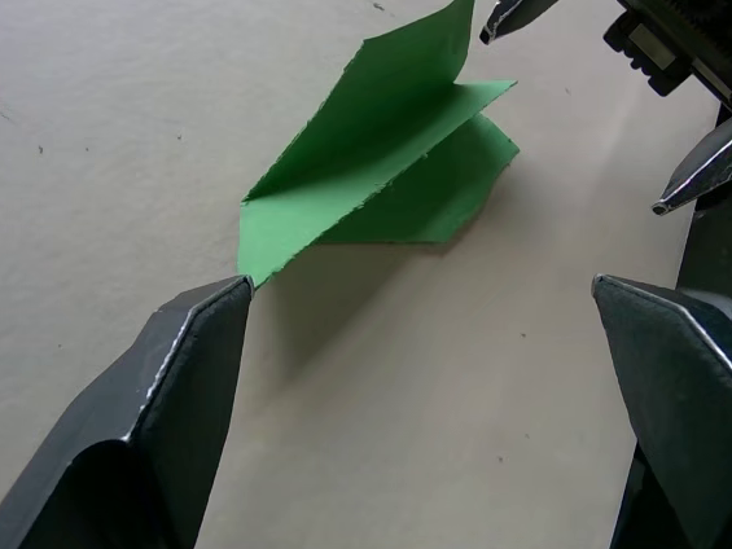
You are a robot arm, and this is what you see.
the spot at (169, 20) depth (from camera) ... 185 millimeters.
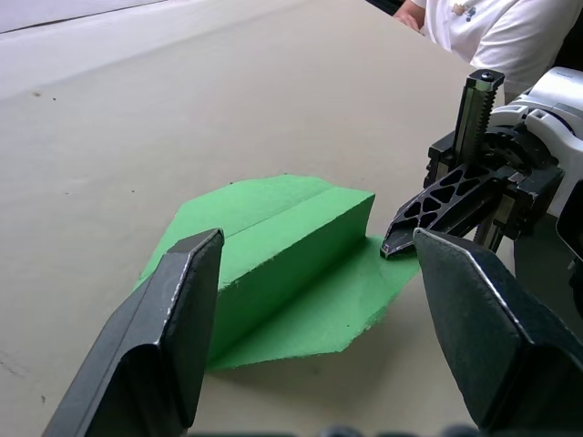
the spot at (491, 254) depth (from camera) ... 74 millimeters.
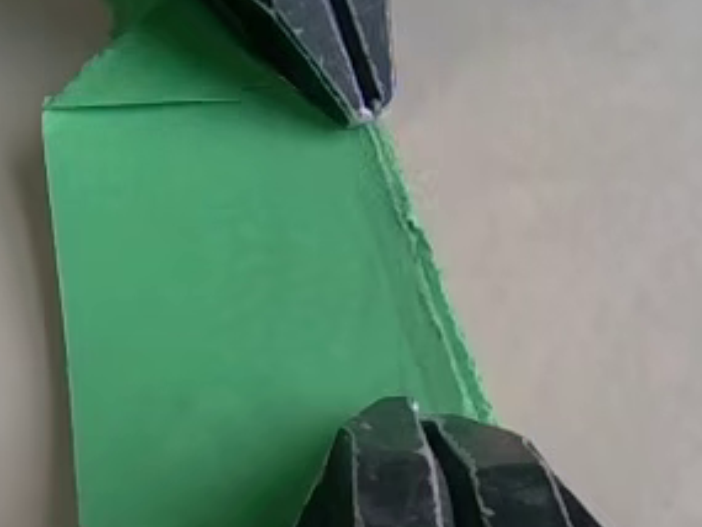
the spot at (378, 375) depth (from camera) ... 111 millimeters.
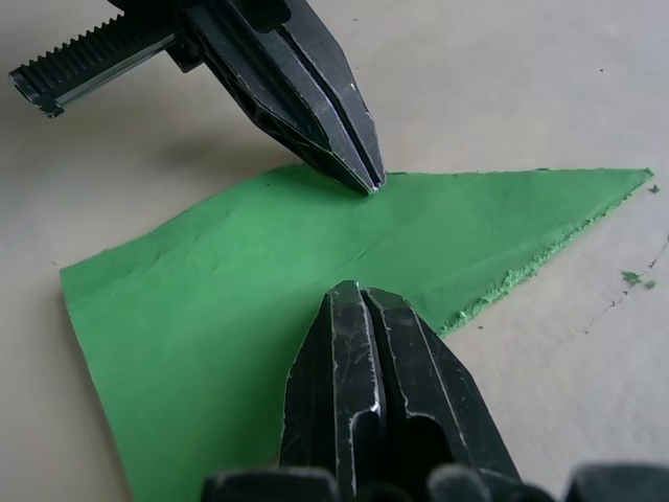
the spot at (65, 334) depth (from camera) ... 118 millimeters.
